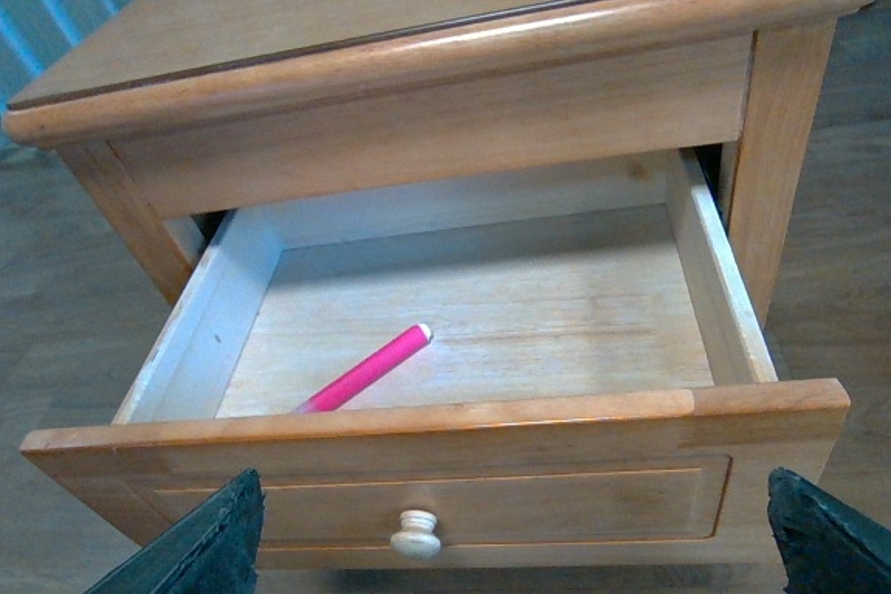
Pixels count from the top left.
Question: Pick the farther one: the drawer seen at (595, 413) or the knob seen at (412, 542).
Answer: The knob

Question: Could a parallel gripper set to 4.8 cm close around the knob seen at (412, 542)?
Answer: Yep

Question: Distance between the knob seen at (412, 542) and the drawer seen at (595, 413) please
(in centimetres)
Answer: Approximately 11.3 cm

